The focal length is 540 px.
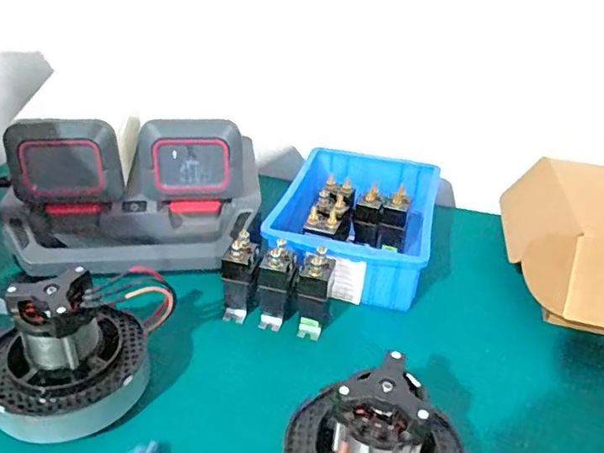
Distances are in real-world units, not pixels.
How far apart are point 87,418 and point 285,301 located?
208 mm

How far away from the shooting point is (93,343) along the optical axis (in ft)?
1.455

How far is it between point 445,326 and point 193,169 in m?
0.315

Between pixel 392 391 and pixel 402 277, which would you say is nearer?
pixel 392 391

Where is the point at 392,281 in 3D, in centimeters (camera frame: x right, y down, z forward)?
(9.5, 5.8, 56.0)

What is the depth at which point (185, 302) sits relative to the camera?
559 millimetres

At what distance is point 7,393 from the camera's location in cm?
40.5

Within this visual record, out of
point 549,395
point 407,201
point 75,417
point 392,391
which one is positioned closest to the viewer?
point 392,391

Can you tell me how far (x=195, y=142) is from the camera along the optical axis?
56.3 centimetres

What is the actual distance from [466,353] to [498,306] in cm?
8.9

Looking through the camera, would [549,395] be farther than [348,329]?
No

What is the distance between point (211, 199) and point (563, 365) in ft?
1.315

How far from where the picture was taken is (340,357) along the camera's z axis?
0.519 meters

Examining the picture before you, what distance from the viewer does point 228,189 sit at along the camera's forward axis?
2.000ft

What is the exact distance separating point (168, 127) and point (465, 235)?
410 millimetres

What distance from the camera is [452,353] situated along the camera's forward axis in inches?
20.67

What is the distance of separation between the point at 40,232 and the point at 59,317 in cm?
21.7

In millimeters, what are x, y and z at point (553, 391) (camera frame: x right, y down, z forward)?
(227, 149, 486)

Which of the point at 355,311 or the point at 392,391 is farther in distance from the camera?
the point at 355,311

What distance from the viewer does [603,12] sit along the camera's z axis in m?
1.069

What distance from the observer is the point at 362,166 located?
29.21 inches

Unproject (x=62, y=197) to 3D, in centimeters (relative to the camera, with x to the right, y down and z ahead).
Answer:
(-25.7, -3.1, 57.6)

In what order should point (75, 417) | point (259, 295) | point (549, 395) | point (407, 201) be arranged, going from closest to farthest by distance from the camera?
point (75, 417), point (549, 395), point (259, 295), point (407, 201)
